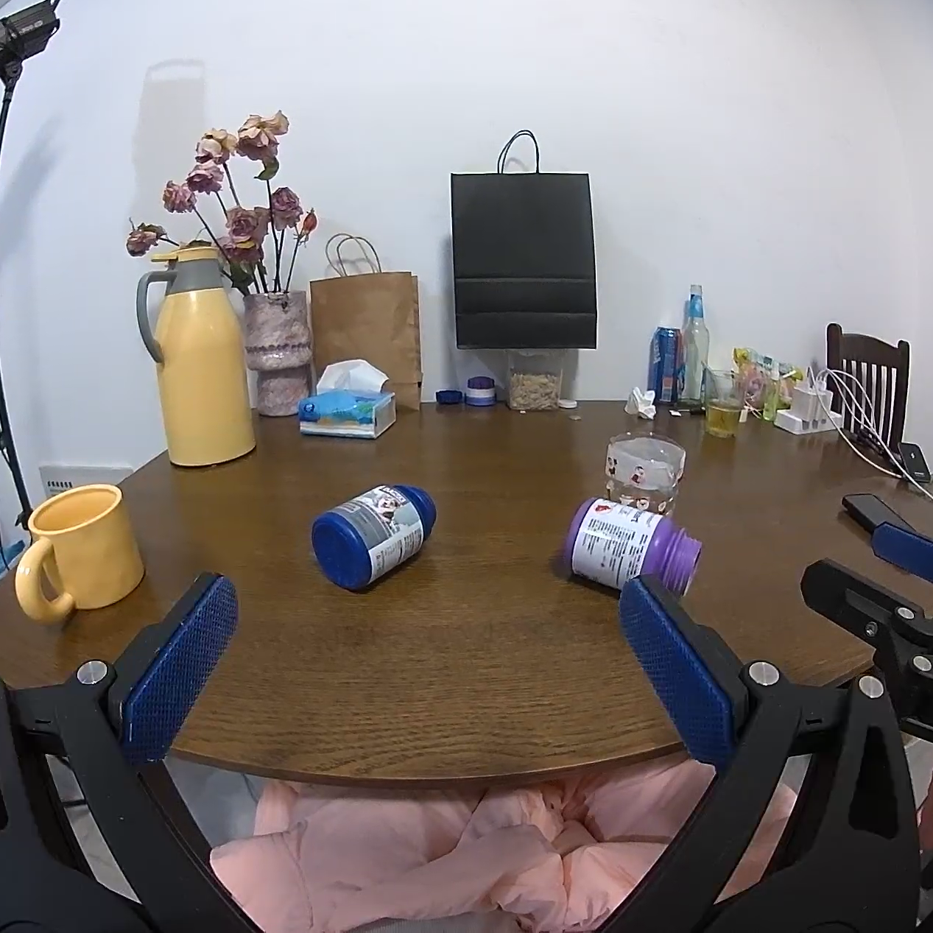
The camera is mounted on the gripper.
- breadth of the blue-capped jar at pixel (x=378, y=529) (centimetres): 6.2
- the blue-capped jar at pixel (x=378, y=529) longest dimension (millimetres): 105
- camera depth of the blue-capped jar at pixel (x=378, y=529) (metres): 0.335
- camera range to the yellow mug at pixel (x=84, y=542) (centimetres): 27.3
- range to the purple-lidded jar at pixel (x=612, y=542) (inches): 11.8
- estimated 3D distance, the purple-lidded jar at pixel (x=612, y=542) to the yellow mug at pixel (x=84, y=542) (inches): 15.7
